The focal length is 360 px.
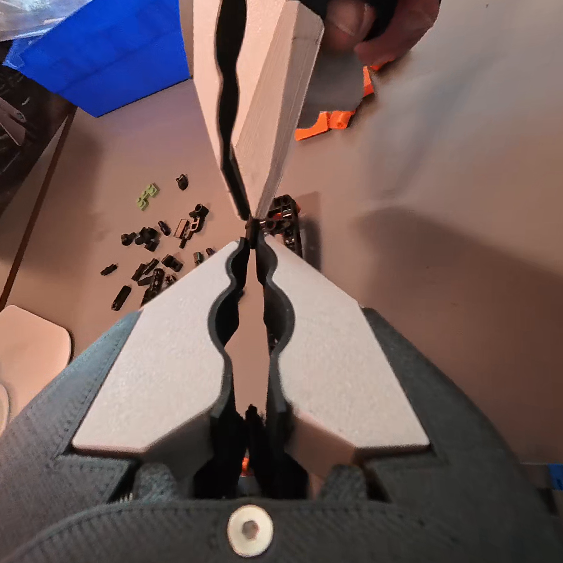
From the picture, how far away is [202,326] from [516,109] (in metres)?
0.202

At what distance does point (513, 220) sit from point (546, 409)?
0.273ft

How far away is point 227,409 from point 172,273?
0.222m

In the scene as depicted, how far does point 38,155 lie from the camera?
1.617 ft

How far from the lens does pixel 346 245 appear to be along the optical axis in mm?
216

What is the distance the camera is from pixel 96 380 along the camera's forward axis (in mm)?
73

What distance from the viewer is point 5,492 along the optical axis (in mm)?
54

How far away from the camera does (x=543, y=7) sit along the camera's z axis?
0.682ft

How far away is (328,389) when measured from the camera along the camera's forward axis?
0.075 metres

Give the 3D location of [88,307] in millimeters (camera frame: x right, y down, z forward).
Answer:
(-176, 24, 318)

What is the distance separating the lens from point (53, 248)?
38.7 cm

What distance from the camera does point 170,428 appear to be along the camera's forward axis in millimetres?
65

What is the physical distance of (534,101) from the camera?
7.61 inches

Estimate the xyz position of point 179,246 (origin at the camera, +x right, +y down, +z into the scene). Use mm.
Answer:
(-81, -27, 282)

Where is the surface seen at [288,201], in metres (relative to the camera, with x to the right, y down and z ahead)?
(0.003, -0.049, 0.223)

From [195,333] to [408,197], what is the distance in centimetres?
16.3

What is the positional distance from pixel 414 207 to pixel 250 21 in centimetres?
12.8
